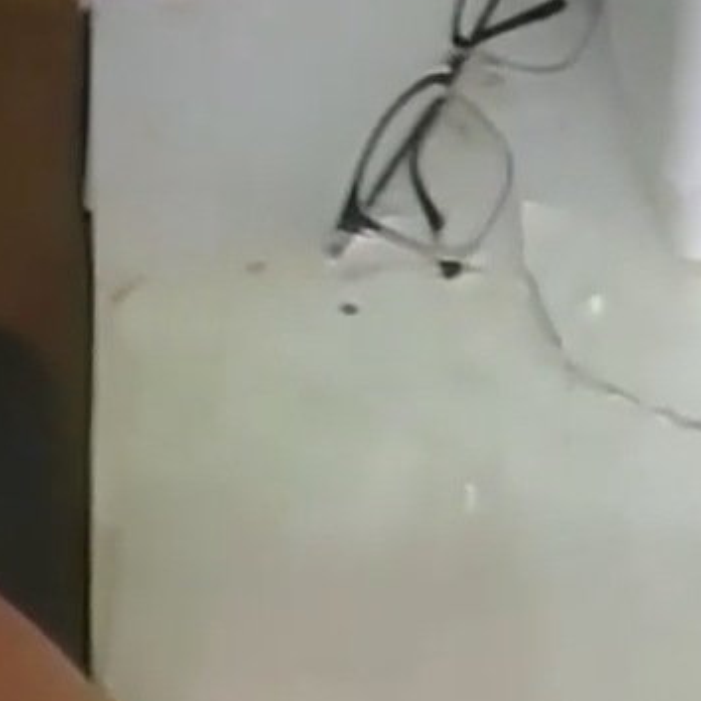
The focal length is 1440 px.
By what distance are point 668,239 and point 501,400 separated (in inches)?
2.55

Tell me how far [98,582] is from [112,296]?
91 mm

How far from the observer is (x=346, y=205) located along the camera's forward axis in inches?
16.26

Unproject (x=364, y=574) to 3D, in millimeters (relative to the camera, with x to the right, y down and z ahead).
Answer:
(3, 57, 362)

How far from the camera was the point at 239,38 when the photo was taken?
530 millimetres

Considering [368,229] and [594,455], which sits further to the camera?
[368,229]

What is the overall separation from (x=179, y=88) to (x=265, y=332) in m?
0.162

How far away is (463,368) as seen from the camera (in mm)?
396

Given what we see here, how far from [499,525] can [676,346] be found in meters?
0.075

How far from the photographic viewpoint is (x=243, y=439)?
1.286 ft

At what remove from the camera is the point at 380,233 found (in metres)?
0.410

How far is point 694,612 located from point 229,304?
0.160 metres

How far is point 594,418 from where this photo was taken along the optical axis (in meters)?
0.377

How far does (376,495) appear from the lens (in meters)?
0.377

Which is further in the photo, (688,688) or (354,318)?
(354,318)

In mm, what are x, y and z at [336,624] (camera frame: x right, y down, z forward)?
(-4, 68, 353)

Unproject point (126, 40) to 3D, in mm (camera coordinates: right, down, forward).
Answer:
(-78, -107, 524)

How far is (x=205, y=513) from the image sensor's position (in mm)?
380

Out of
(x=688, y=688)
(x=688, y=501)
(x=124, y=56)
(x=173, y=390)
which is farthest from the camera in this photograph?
(x=124, y=56)

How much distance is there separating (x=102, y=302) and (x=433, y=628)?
0.470 feet

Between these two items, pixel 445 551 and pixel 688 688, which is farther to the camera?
pixel 445 551

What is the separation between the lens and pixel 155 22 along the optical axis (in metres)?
0.516

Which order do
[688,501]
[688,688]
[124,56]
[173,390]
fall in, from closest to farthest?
[688,688]
[688,501]
[173,390]
[124,56]
